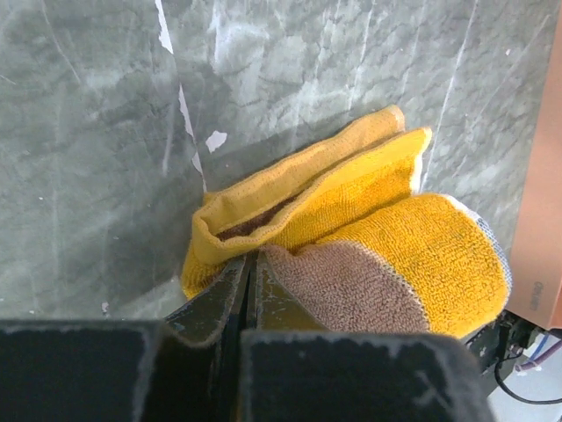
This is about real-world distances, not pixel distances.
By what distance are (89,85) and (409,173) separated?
14.1cm

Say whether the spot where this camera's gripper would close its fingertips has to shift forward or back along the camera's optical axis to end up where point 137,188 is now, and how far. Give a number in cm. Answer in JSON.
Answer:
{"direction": "back", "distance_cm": 2.0}

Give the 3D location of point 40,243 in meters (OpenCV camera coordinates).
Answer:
(-0.076, 0.010, 0.116)

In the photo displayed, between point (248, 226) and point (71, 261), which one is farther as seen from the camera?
point (248, 226)

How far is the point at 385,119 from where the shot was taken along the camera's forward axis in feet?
0.60

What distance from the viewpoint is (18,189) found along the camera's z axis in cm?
10.8

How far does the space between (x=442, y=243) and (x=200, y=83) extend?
0.11 meters

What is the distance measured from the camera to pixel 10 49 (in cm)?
9.7

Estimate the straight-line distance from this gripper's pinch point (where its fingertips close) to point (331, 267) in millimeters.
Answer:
31

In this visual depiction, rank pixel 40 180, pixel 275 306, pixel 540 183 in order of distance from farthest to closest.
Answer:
pixel 540 183
pixel 40 180
pixel 275 306

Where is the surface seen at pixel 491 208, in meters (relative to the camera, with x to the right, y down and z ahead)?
(0.159, -0.002, 0.291)

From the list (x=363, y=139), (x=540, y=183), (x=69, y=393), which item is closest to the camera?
(x=69, y=393)

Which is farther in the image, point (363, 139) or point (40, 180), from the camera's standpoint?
point (363, 139)

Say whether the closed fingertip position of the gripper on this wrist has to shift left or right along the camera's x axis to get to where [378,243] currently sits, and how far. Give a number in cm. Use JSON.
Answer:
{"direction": "right", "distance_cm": 5.0}

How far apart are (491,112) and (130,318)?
0.24 m

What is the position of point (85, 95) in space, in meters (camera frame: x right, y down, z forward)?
(-0.058, -0.034, 0.111)

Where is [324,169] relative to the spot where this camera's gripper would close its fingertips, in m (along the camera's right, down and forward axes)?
(0.030, -0.036, 0.015)

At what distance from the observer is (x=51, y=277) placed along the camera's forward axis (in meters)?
0.12

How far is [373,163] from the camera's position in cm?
17.0

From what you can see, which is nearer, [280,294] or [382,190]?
[280,294]

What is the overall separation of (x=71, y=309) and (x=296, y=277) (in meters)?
0.08

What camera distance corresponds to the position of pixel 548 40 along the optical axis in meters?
0.26

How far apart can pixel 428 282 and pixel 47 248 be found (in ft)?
0.44

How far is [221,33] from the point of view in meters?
0.13

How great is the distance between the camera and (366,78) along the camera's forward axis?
17.4 centimetres

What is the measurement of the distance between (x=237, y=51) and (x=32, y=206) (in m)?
0.08

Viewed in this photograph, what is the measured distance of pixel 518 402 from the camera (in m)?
0.54
